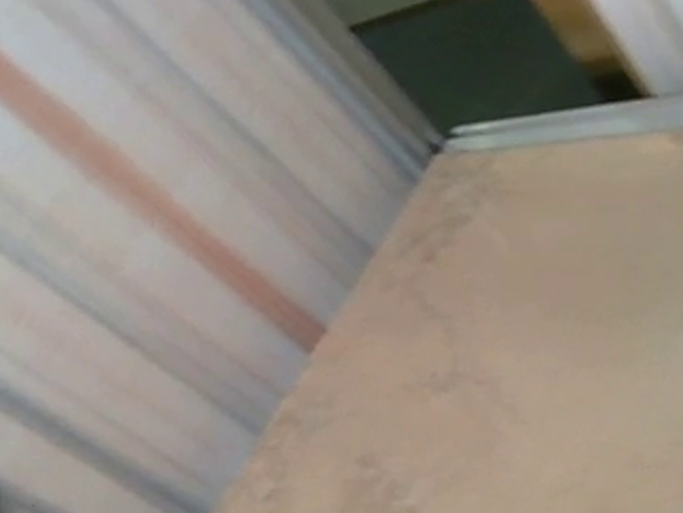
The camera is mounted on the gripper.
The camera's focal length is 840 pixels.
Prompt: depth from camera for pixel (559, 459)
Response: 538 mm.

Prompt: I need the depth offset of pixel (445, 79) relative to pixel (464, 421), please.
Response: 2267 mm.

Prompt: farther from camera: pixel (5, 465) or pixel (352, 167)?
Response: Pixel (352, 167).

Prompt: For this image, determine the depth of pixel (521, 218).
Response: 735 mm.

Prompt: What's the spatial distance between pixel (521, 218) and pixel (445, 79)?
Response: 2233 mm.

